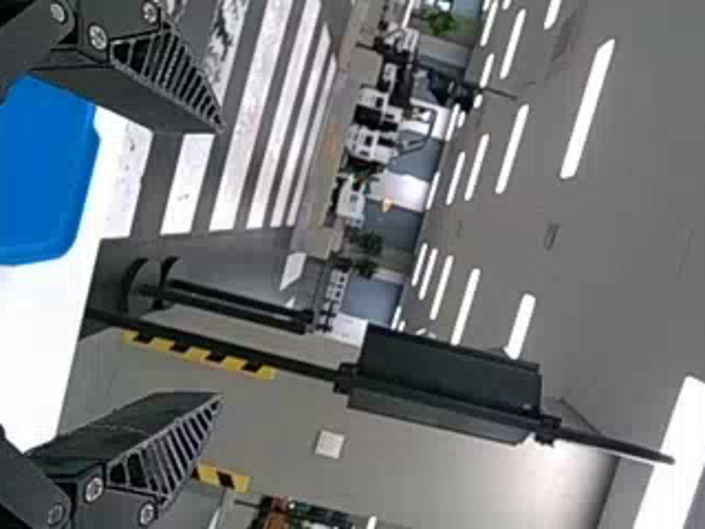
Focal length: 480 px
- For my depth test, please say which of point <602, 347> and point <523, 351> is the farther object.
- Point <523, 351>.
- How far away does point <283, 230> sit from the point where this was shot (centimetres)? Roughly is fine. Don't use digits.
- Five hundred sixty-eight centimetres.
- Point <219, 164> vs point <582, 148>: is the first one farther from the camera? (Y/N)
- N.
